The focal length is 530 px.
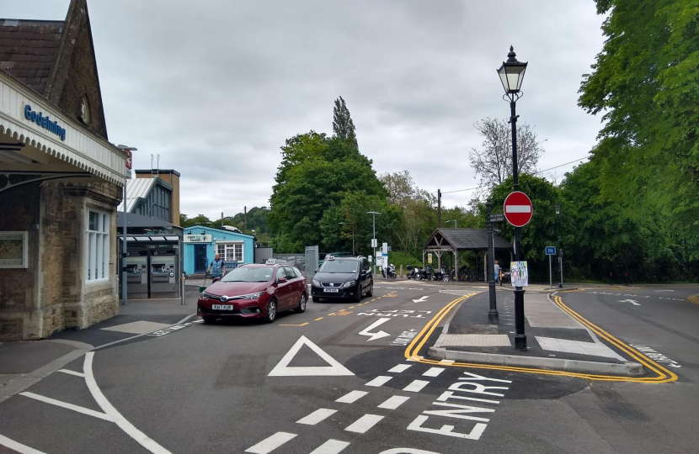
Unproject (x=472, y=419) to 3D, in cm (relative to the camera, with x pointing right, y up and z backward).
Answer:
(133, -207, -576)

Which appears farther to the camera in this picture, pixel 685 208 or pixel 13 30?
pixel 685 208

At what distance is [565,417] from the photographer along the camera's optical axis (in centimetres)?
586

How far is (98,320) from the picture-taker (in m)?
14.1

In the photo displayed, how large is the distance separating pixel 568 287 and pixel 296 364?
106ft

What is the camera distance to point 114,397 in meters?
6.77

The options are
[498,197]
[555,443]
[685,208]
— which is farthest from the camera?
[498,197]

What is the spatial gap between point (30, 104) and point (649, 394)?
358 inches

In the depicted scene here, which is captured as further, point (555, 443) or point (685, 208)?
point (685, 208)

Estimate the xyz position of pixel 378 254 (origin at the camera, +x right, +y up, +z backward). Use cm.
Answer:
(260, -245, -4791)

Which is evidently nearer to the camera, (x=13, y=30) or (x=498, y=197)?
(x=13, y=30)

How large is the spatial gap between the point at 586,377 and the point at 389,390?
314cm

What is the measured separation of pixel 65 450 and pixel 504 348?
24.1 feet

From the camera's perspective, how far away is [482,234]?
1694 inches

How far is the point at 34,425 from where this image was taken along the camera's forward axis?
5680mm

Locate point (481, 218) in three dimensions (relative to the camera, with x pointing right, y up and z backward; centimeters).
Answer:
(1174, 79, -4762)

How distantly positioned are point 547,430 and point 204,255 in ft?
142

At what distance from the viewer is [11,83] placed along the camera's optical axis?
6781mm

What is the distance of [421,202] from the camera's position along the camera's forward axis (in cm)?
6825

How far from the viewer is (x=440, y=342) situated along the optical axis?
1043 centimetres

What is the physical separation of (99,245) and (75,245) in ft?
5.95

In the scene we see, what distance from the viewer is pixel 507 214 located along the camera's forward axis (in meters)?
10.1

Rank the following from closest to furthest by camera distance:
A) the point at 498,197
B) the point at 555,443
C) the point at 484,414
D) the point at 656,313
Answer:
the point at 555,443 → the point at 484,414 → the point at 656,313 → the point at 498,197
